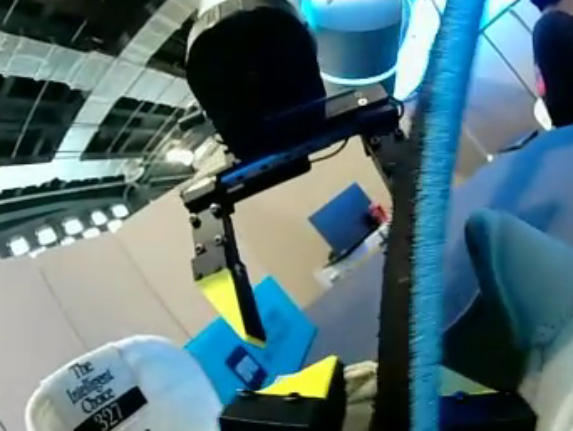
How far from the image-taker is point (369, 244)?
1685mm

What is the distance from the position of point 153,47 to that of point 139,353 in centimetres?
593.4

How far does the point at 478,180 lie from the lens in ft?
2.376

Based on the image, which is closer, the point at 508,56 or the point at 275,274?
the point at 508,56

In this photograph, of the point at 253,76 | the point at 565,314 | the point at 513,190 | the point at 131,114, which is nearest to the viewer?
the point at 565,314

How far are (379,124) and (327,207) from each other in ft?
5.050

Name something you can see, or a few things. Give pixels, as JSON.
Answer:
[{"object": "insole", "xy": [421, 232]}]

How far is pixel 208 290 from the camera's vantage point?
164 millimetres

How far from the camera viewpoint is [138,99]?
18.978 ft

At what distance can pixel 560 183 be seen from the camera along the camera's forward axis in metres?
0.344

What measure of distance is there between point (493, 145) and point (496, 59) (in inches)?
20.44

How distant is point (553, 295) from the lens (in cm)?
8.0

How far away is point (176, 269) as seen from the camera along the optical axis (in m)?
2.505

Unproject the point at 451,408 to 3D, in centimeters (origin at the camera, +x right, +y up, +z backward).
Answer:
(3.8, -4.8, -7.1)

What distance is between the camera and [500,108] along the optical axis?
1677 millimetres

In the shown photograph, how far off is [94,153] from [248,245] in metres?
4.986

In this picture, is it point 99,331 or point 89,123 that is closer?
point 99,331

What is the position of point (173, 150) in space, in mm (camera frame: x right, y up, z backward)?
(-2493, 1377, -7334)
